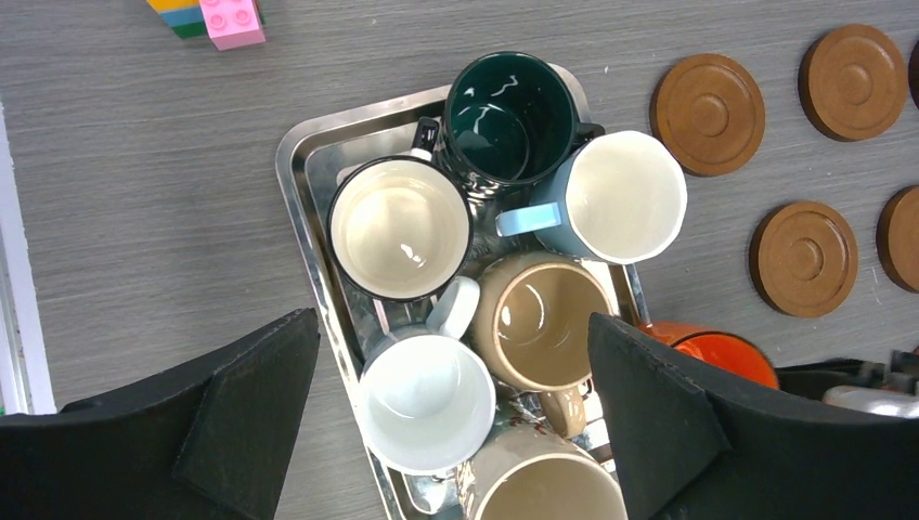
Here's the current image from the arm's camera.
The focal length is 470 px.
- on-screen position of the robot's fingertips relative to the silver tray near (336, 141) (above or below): below
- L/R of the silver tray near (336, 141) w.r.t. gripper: left
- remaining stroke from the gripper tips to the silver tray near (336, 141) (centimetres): 22.8
